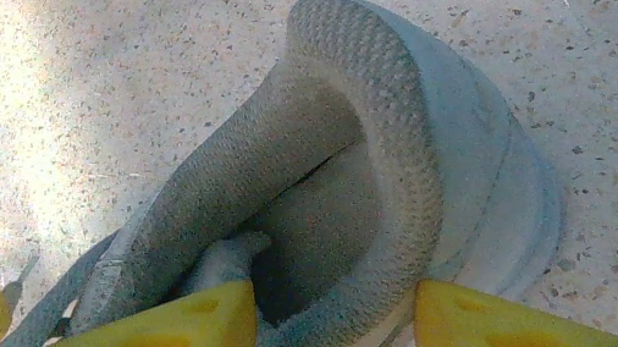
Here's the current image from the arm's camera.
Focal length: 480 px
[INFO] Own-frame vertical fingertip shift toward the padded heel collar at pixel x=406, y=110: Up.
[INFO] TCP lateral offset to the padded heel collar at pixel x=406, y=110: 0.5 inches right.
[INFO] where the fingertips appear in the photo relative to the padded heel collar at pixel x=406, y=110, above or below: Below.
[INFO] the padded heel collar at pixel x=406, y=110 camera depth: 3.2 inches.
